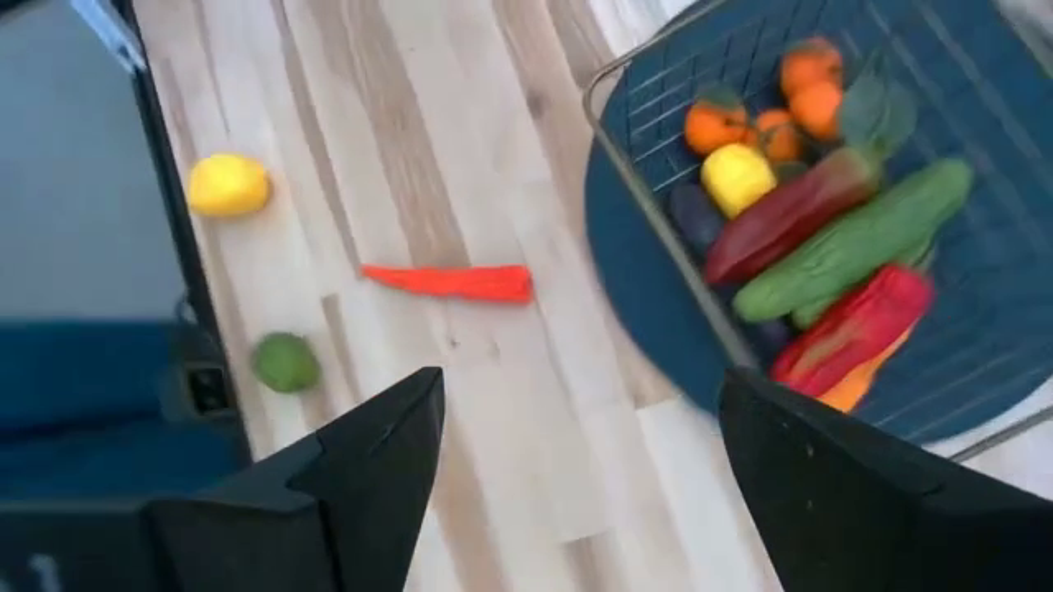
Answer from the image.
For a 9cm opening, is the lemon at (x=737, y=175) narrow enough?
yes
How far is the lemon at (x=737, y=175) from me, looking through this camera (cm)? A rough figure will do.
37
